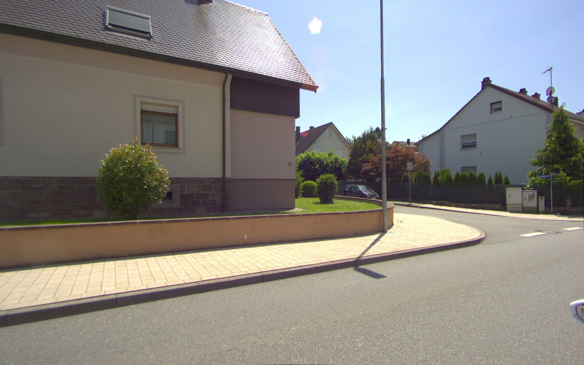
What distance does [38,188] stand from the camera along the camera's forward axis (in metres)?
7.74

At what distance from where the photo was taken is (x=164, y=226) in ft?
19.4

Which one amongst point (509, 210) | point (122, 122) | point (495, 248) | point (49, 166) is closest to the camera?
point (495, 248)

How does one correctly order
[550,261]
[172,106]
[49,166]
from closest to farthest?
[550,261] < [49,166] < [172,106]

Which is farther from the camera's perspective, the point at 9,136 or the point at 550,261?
the point at 9,136

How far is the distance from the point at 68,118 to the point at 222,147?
4.20 m

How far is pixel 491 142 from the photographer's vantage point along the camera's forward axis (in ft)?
88.3

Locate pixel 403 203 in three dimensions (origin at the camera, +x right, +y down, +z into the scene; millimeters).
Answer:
(8182, 1391, 22400)

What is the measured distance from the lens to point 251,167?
11149mm

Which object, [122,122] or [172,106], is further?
[172,106]

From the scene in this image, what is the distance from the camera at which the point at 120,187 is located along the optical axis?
646 centimetres

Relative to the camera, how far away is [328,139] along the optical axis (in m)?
48.0

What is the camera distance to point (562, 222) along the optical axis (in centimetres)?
1291

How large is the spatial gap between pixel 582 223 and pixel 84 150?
18993 mm

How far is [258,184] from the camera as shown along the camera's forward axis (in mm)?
11314

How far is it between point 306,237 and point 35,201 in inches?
277

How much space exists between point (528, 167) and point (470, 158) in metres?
4.79

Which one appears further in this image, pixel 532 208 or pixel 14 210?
pixel 532 208

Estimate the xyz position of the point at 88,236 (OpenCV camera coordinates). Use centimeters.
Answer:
(-359, 87, 521)

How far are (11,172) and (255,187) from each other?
6744mm

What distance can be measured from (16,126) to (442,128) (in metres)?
32.5

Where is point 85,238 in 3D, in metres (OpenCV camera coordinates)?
(-3.63, 0.89, 5.20)

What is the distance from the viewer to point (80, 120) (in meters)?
8.20
